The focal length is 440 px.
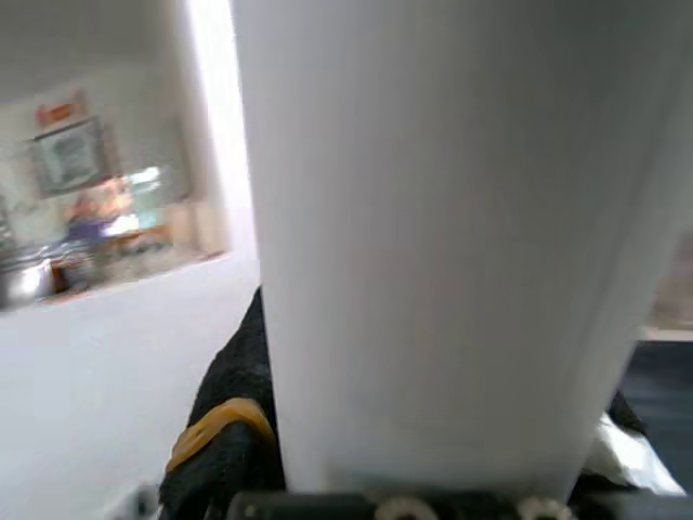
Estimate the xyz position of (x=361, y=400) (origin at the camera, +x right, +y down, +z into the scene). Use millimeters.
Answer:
(2, 21, 63)

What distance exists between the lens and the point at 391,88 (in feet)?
0.158

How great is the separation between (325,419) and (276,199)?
3.5 cm

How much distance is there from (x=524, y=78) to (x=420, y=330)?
3.2cm

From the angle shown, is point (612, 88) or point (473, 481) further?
point (473, 481)

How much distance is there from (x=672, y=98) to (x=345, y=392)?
0.177 feet

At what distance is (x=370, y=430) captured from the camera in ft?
0.212

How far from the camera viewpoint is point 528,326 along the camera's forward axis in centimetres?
5.5

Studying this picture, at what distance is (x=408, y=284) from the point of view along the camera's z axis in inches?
2.14

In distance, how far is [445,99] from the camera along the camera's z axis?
0.046 metres

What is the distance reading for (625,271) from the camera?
0.181 feet

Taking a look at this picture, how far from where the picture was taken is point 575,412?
65mm

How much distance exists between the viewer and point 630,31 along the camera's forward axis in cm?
4.2

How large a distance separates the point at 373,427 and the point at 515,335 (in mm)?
25

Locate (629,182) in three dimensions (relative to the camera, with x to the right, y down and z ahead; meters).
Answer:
(0.032, -0.008, 0.049)

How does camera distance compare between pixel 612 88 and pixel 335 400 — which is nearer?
pixel 612 88

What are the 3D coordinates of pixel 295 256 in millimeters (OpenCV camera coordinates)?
(-7, 0, 61)

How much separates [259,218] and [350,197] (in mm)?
19

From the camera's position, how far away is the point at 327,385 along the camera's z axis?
65 millimetres

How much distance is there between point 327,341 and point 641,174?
0.044m
